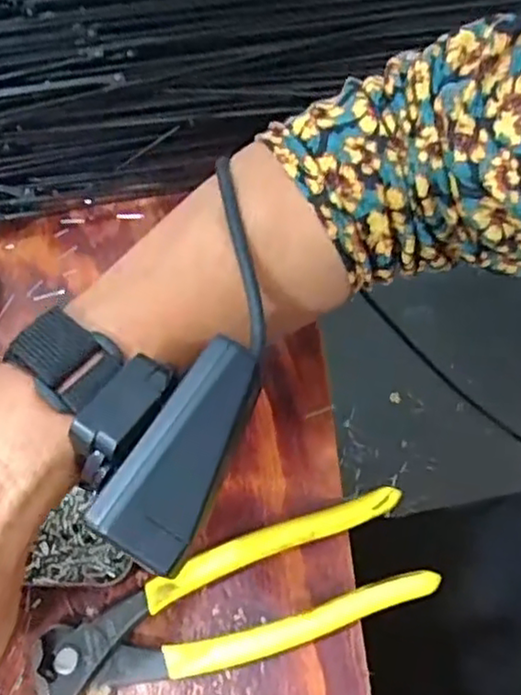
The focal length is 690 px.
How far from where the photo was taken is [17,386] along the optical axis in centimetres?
21.6

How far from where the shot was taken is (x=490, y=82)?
0.767 ft

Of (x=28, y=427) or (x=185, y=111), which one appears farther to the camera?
(x=185, y=111)

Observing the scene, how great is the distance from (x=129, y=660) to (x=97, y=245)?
22.9 cm

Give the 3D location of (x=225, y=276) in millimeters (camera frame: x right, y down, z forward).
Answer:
(-12, -24, 236)

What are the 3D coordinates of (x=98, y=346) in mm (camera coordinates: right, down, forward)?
(-52, 0, 220)

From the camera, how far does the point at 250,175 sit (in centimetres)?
25.2

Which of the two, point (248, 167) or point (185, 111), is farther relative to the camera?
point (185, 111)

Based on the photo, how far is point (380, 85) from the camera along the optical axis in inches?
10.12

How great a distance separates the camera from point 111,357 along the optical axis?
0.220 m

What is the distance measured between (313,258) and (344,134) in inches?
1.84

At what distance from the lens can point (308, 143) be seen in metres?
0.257

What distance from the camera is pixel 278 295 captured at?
9.86 inches

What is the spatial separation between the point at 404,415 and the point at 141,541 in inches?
36.67

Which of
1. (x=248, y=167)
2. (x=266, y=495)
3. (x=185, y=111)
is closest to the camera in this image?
(x=248, y=167)

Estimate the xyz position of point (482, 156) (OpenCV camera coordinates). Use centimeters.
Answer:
(7.5, -6.4, 23.4)

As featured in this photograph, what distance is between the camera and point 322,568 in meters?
0.299

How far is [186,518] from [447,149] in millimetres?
156

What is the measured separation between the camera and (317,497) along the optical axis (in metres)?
0.316

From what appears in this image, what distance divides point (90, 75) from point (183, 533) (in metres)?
0.281

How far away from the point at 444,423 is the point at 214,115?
78.8 centimetres

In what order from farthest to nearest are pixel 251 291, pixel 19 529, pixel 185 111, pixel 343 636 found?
pixel 185 111
pixel 343 636
pixel 251 291
pixel 19 529

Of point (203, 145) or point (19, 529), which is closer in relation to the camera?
point (19, 529)
